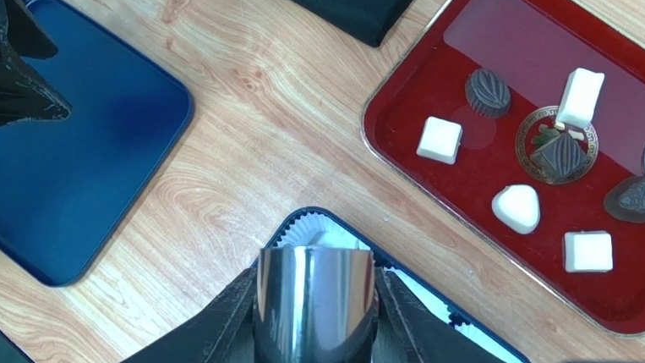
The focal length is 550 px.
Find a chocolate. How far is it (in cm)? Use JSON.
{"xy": [518, 209], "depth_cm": 36.1}
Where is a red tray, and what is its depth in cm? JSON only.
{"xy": [493, 31], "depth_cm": 38.9}
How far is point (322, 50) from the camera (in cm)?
40.9
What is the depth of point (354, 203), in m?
0.394
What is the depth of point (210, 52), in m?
0.422
